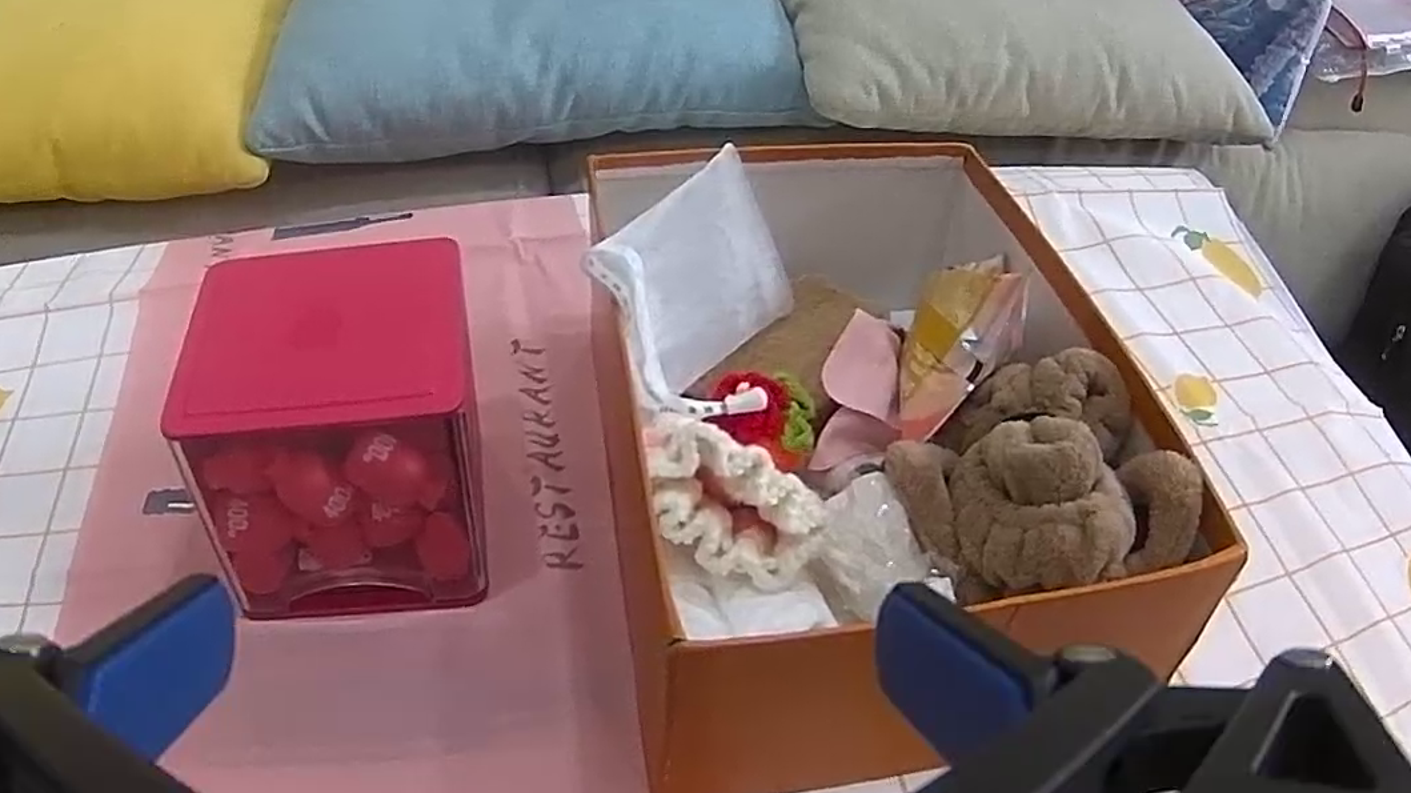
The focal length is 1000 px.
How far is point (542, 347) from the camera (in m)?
0.57
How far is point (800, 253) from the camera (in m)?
0.55
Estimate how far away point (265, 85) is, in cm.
70.1
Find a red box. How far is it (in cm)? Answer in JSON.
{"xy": [317, 424], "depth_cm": 36.2}
